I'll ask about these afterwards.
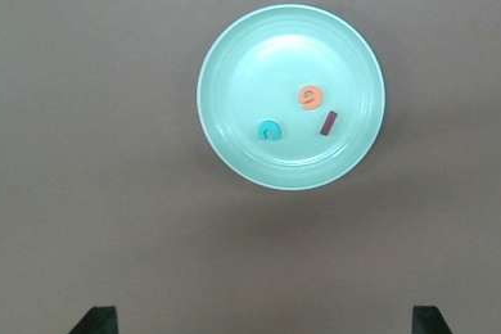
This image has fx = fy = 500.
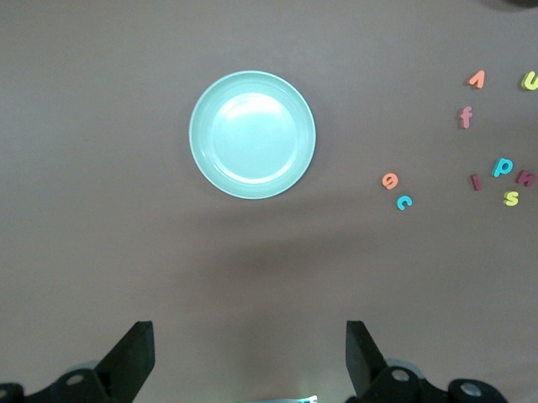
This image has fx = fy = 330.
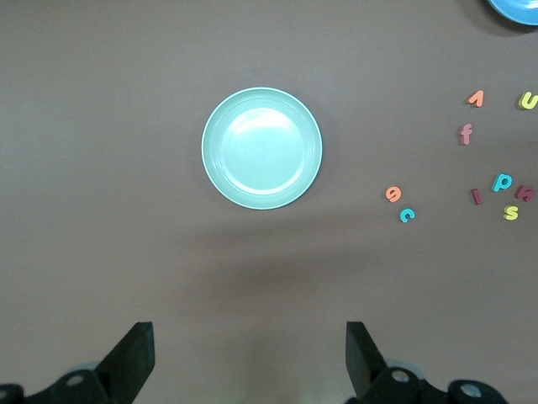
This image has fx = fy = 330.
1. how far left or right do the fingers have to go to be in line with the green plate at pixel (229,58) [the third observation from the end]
Maybe 2.5 inches left.
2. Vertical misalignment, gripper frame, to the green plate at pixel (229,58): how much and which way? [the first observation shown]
4.1 inches up in the wrist view.
